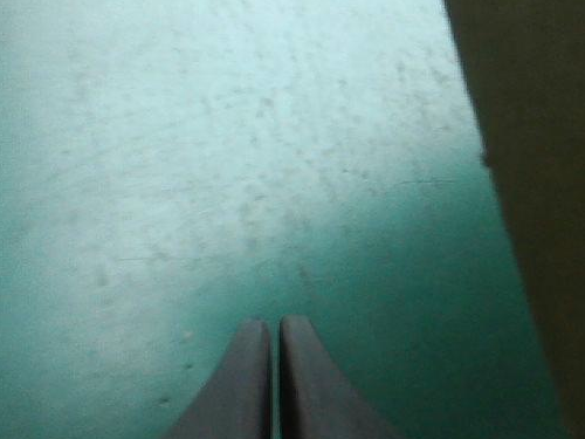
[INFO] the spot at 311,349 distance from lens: 101 millimeters
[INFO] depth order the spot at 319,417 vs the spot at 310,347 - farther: the spot at 310,347
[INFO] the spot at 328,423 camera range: 79 millimeters
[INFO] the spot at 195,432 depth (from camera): 77 millimeters
